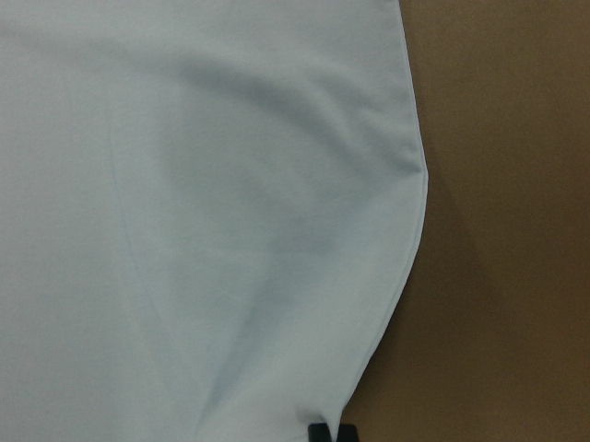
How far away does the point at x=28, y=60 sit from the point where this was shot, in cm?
29.9
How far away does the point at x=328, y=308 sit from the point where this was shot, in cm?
24.0
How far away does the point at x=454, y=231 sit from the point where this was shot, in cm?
23.5
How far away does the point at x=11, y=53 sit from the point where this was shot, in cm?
30.2
